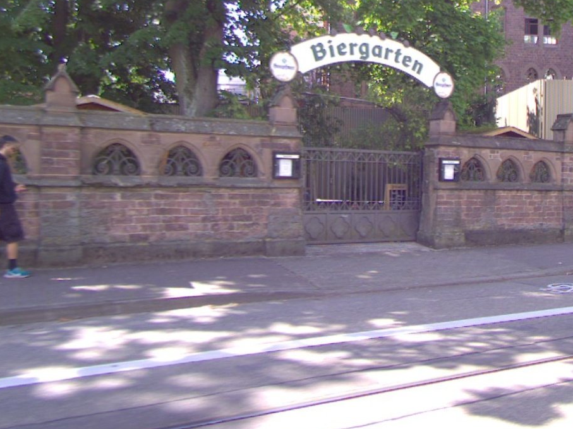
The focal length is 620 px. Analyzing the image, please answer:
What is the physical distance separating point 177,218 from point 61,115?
227 cm

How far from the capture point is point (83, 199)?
9980 mm

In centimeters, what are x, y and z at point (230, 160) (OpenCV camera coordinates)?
(-99, -97, 1180)

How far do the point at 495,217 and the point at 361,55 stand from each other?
4.51 meters

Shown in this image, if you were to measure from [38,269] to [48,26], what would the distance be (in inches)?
371

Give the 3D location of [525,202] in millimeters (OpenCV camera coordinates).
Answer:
(5330, -239, 13276)

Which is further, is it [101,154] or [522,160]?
[522,160]

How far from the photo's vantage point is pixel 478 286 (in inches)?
339

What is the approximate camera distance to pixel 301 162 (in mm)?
11570

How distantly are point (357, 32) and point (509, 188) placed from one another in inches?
187

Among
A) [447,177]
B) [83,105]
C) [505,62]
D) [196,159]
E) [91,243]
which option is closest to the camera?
[91,243]

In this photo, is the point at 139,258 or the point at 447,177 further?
the point at 447,177

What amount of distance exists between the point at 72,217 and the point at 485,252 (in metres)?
7.09

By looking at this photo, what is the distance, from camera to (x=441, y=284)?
8909mm

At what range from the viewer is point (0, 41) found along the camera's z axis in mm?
13845

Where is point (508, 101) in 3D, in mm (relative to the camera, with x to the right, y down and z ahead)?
(8163, -3995, 21798)

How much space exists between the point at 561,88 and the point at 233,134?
13.0 m

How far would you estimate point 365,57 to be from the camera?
461 inches

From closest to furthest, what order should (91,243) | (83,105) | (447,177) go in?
(91,243)
(83,105)
(447,177)

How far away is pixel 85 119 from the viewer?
394 inches

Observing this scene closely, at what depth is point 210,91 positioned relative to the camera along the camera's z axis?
1318 centimetres

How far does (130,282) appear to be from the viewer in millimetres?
8521

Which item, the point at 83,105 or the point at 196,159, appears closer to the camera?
the point at 196,159
